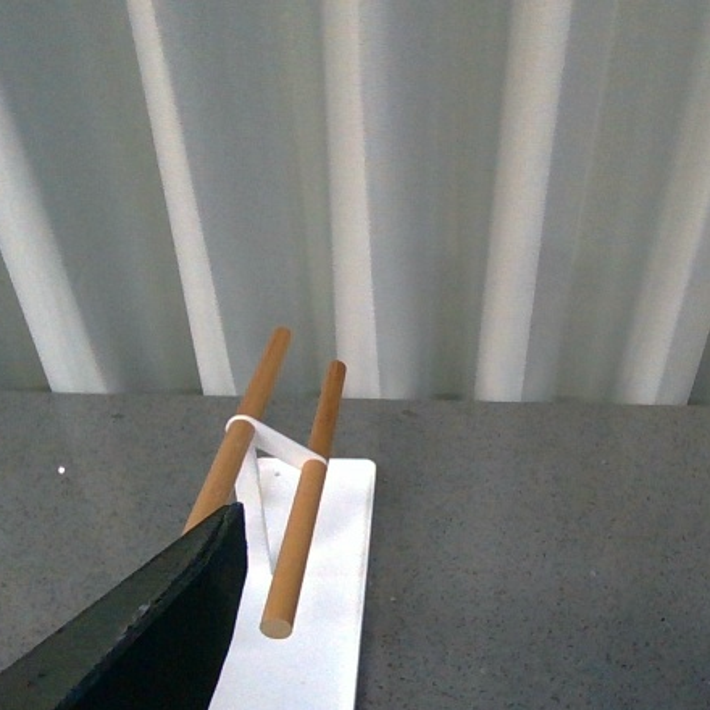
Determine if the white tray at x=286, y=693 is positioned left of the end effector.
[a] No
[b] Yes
[b] Yes
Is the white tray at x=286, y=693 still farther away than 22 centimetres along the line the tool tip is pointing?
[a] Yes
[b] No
[b] No
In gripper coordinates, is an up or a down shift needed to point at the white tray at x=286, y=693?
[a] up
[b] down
[b] down
